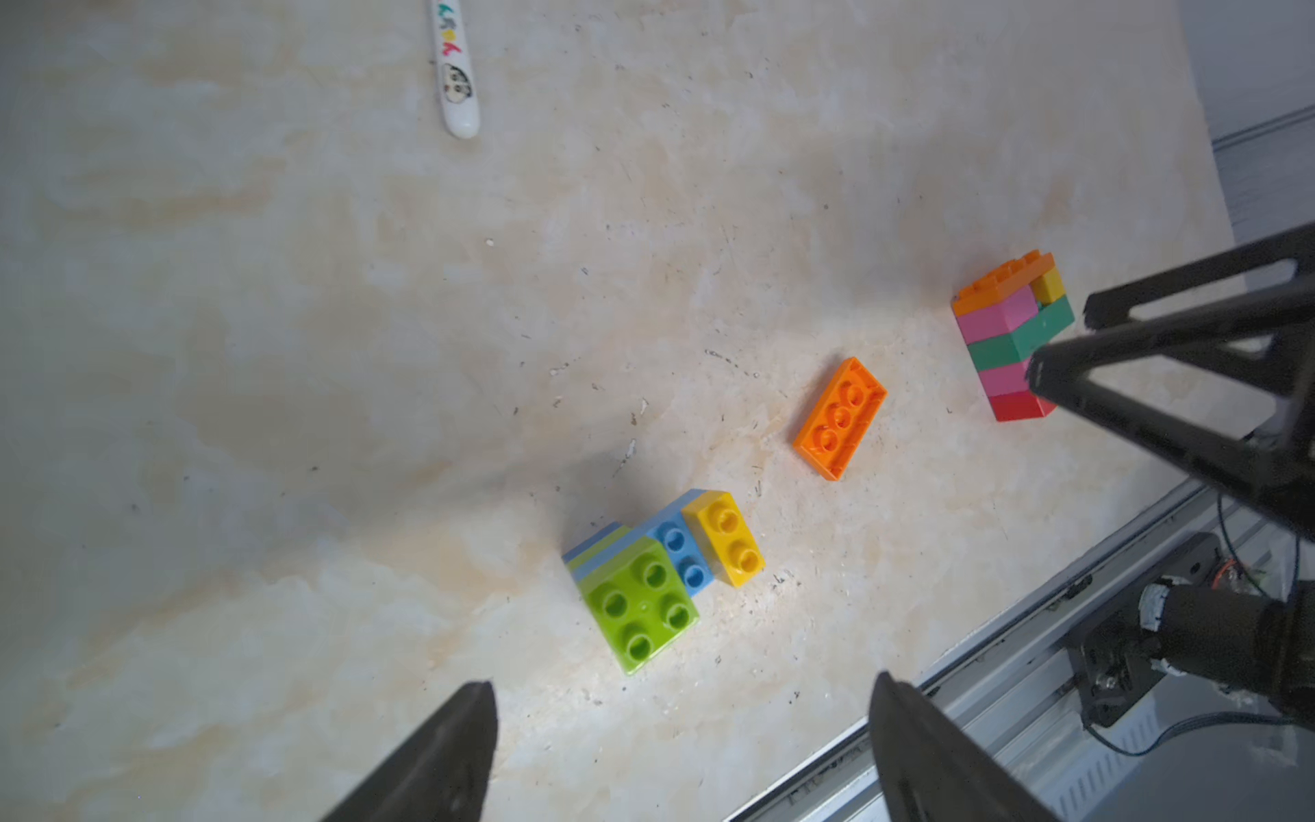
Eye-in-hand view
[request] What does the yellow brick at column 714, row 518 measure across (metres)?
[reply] 0.018 meters
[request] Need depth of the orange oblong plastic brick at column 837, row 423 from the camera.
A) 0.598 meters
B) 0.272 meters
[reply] B
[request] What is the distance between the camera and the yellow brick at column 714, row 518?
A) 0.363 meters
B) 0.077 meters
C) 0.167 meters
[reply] C
